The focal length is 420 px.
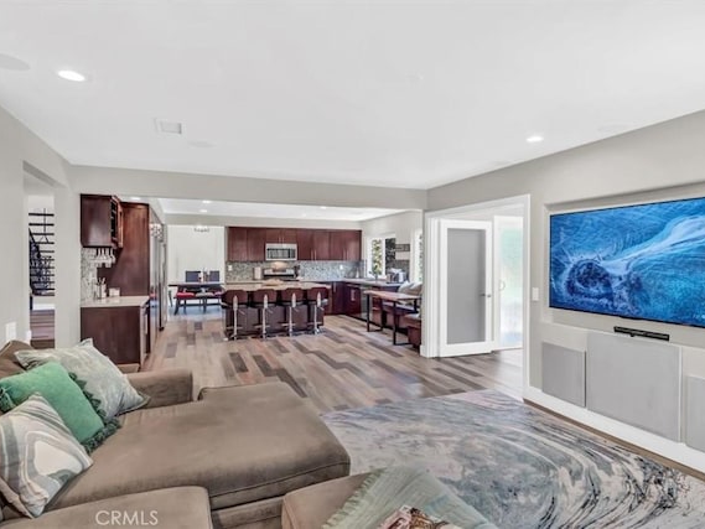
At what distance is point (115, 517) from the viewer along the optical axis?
1.58 m

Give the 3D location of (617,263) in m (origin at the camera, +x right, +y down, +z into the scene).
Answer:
(2.20, -0.01, 3.40)

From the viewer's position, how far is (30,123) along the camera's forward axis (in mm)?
3217

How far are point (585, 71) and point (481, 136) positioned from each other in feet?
4.11

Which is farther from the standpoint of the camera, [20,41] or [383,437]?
[383,437]

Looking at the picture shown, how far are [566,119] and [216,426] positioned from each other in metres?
3.13

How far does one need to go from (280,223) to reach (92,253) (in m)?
6.17

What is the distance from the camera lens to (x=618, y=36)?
1.90m

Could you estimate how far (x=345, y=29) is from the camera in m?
1.87

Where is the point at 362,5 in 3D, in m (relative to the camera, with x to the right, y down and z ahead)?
(0.04, -1.04, 1.69)

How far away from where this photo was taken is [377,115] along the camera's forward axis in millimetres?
3021

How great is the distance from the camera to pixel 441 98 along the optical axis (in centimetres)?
268

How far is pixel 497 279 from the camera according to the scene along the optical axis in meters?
6.60

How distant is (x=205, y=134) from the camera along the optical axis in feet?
11.5

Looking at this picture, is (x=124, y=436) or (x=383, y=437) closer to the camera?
(x=124, y=436)

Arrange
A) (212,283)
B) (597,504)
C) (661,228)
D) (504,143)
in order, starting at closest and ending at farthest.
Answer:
(597,504) → (661,228) → (504,143) → (212,283)

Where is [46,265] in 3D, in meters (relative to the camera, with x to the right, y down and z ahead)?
(-5.78, 0.02, 8.13)

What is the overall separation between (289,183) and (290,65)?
3.15 m

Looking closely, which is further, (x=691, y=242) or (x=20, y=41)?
(x=691, y=242)

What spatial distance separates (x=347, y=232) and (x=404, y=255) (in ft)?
8.62

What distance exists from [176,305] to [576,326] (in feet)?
33.3

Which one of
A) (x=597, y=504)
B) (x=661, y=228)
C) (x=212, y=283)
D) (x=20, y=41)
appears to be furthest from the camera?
(x=212, y=283)

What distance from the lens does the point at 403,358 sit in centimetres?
614
